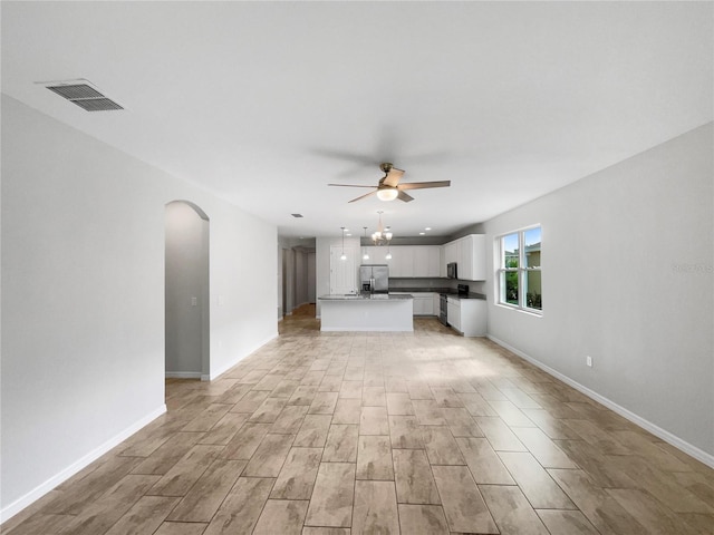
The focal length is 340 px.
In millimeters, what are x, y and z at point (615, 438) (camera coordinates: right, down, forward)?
(2241, 1486, 2920)

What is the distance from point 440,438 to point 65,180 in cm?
361

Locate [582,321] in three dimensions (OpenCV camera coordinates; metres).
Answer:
(2.73, 0.65, 4.06)

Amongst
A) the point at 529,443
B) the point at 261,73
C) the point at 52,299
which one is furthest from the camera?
the point at 529,443

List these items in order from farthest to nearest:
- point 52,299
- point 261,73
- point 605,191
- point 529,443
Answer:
point 605,191 > point 529,443 > point 52,299 > point 261,73

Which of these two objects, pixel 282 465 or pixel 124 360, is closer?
pixel 282 465

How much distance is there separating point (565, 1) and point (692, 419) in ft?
10.5

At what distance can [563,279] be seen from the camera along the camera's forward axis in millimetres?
4449

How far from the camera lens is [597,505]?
2.10 m

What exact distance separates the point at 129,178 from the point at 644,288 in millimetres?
4901

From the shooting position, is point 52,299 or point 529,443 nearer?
point 52,299

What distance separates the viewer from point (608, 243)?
3.60 m

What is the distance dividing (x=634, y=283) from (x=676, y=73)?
2059mm

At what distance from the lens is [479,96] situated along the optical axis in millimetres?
2139

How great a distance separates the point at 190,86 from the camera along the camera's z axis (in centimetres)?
200

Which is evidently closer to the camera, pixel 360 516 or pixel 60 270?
pixel 360 516

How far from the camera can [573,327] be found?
424 centimetres

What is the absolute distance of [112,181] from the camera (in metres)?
2.91

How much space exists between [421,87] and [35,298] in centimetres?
284

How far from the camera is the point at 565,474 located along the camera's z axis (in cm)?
242

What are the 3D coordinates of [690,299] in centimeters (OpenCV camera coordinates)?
(269, 26, 271)

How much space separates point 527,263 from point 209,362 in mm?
5276

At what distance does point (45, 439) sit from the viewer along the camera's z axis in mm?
2293
